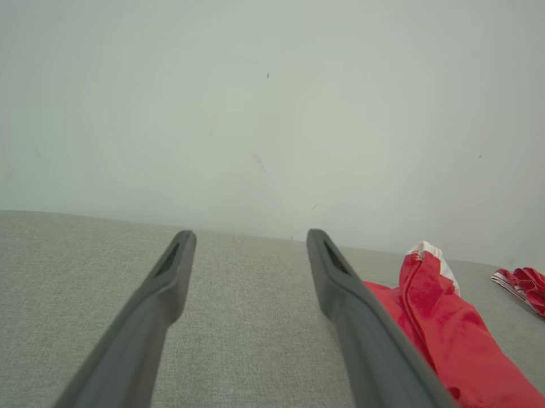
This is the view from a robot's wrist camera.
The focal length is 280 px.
Note to self: check how much farther point <374, 221> is from the camera than point <131, 199>.
Options: 17.2 centimeters | 25.0 centimeters
Answer: 17.2 centimeters
At what distance from the camera does point <215, 246> appear?
Options: 37.9 centimeters | 20.5 centimeters | 129.7 centimeters | 70.1 centimeters
Answer: 37.9 centimeters
Work out how far point <250, 211> is from the camera's viewpoint.
Options: 63.9 centimeters | 121.0 centimeters
Answer: 63.9 centimeters
What's the depth of point <247, 33> in this frame?
Options: 34.9 centimeters | 51.2 centimeters
Answer: 51.2 centimeters
